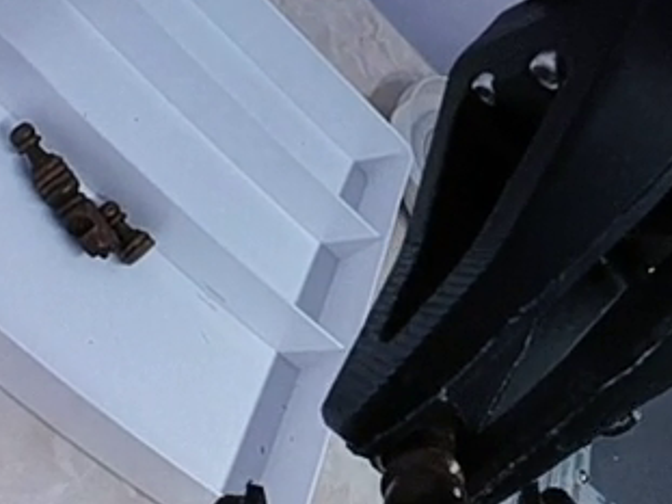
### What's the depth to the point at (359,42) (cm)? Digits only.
55.3

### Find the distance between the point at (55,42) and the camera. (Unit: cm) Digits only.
33.7

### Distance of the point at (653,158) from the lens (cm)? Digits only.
9.1

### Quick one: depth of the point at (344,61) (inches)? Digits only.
20.8

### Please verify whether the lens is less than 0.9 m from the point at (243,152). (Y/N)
Y

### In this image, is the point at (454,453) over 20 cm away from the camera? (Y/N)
N

